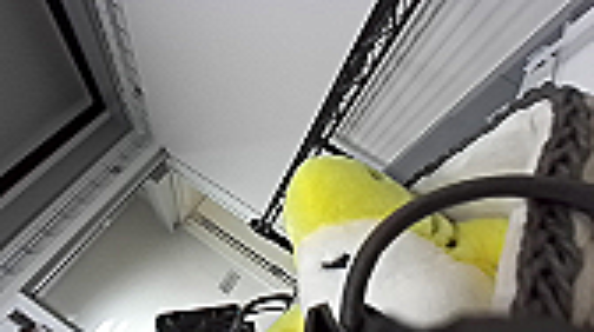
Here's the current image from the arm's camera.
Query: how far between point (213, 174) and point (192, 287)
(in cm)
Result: 159.7 centimeters
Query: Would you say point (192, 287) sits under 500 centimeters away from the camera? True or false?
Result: True
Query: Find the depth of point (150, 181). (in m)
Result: 1.930 meters
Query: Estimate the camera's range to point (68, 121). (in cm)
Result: 167.3 centimeters
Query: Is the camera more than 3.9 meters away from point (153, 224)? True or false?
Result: False
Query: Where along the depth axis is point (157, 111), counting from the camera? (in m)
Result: 1.444 meters
